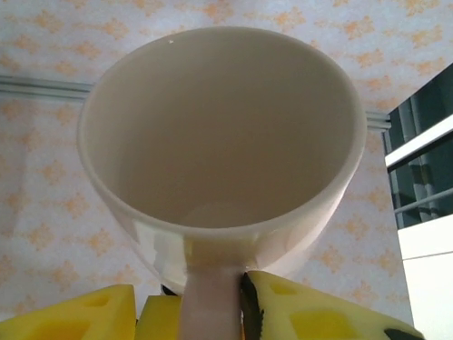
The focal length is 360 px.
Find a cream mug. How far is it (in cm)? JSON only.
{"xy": [221, 135], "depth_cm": 14.9}
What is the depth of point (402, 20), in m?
0.594
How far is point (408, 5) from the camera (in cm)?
56.3
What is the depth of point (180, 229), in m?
0.079
